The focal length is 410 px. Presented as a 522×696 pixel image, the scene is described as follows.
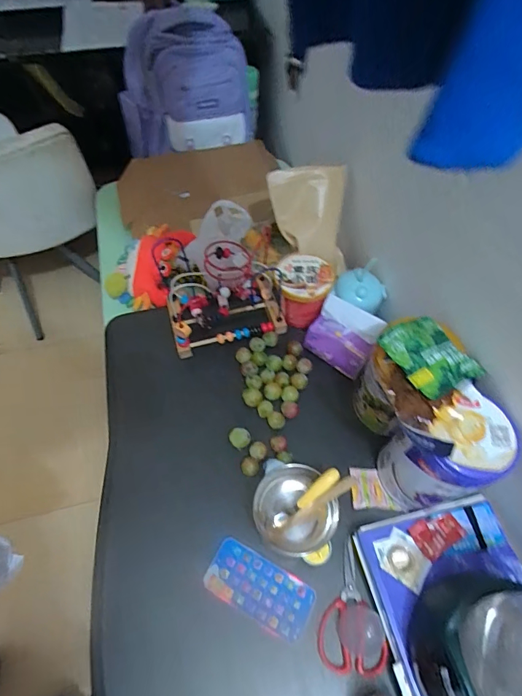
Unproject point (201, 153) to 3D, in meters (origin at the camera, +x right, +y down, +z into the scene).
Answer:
(-0.187, -0.606, 1.263)

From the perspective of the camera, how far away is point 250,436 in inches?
27.71

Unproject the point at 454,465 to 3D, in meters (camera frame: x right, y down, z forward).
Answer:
(0.251, 0.152, 0.525)

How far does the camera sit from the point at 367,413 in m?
0.708

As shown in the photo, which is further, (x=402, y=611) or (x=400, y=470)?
(x=400, y=470)

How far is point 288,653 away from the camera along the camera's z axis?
555 millimetres

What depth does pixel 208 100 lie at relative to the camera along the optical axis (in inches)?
48.07

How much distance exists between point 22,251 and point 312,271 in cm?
91.9

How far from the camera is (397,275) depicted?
125.5 centimetres

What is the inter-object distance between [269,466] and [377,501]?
0.190 m

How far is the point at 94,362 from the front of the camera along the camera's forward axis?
1450mm

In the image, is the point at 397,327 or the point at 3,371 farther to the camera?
the point at 3,371

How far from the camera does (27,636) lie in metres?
0.998

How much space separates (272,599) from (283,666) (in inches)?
3.10

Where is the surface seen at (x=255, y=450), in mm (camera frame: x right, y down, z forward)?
(-9, 176, 693)

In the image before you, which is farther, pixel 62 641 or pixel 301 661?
pixel 62 641

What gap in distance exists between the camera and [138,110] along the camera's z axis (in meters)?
1.145

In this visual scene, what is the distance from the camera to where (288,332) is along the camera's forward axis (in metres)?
0.853

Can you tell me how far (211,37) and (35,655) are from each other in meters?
1.761

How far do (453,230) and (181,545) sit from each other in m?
1.045

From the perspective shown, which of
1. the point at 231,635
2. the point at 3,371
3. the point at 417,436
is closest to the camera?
the point at 417,436

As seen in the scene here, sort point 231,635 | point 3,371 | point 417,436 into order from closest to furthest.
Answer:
point 417,436
point 231,635
point 3,371

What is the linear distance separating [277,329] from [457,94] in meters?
0.732
